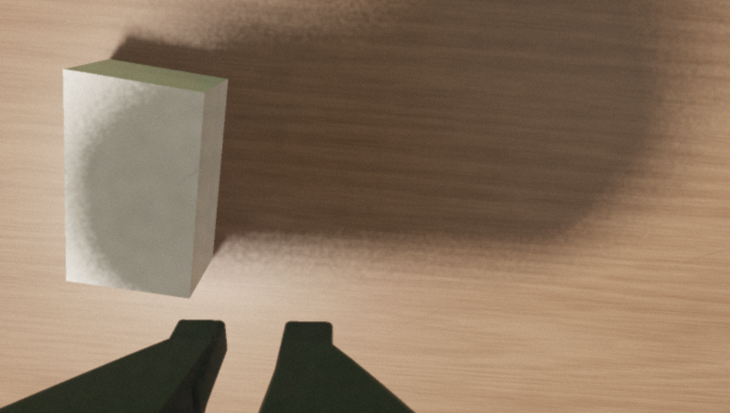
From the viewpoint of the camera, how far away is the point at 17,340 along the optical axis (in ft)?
0.525

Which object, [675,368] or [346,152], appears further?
[675,368]

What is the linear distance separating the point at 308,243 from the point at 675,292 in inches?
4.12

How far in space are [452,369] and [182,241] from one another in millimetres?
89

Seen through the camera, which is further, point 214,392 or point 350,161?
point 214,392

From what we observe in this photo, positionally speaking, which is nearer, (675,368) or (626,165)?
(626,165)

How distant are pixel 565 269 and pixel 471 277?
26mm

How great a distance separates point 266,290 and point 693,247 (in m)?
0.119

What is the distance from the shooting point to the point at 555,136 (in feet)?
0.462

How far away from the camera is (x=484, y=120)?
5.48 inches

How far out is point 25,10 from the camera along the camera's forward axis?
0.129 m

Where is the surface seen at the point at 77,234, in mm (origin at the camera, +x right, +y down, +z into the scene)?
(-66, 6, 125)

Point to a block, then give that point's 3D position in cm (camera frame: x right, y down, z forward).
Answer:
[141,175], at (-4.9, -0.7, 12.0)

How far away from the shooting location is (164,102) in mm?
115

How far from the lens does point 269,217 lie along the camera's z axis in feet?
0.484

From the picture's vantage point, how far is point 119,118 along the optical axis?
0.116 m

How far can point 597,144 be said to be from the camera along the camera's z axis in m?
0.142

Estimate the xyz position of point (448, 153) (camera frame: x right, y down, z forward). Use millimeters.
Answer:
(22, -14, 142)
